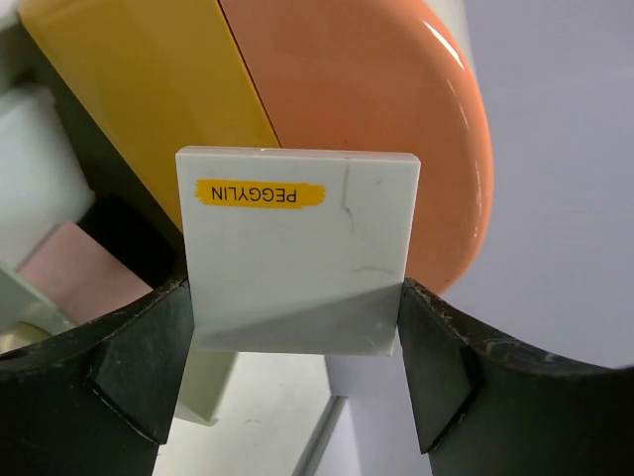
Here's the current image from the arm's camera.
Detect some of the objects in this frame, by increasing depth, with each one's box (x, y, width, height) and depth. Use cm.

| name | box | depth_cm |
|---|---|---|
| orange rounded object | [221, 0, 272, 292] | 13.7 |
| white plastic container | [0, 86, 93, 182] | 19.2 |
| pink block | [19, 222, 133, 102] | 20.2 |
| black object | [78, 194, 99, 94] | 23.7 |

